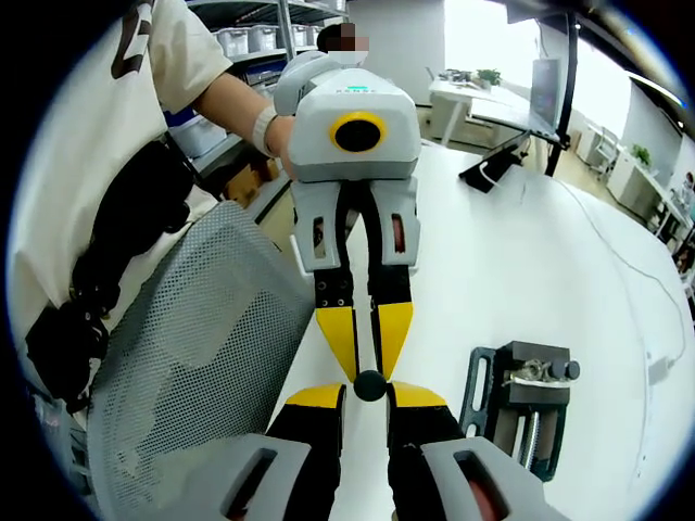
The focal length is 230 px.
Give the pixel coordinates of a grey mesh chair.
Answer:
(185, 347)

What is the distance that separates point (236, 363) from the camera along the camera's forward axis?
0.208 meters

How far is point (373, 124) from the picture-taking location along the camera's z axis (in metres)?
0.093

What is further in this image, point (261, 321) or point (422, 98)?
point (422, 98)

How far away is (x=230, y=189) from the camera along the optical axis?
124.6cm

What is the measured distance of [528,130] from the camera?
33.9 centimetres

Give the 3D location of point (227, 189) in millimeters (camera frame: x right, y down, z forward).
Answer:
(-847, -555, 1224)

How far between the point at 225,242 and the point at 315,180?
119mm

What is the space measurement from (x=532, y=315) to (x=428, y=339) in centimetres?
14.7

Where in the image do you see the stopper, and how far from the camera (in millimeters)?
(370, 385), 116 millimeters

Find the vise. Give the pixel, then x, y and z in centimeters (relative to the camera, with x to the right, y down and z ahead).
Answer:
[521,408], at (14.8, 12.2, 14.6)

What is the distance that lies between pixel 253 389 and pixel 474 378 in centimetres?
23.8

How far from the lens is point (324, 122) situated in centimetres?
9.1

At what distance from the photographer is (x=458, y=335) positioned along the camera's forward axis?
231mm

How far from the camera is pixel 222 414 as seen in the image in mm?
179

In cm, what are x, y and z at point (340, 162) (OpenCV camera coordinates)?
(-1.1, -6.4, 11.8)

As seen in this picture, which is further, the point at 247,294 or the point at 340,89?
the point at 247,294

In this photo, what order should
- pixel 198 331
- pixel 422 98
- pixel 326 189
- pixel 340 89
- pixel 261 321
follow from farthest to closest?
pixel 422 98 → pixel 261 321 → pixel 198 331 → pixel 326 189 → pixel 340 89

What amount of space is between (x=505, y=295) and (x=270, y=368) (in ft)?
0.990

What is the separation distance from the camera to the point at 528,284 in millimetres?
256
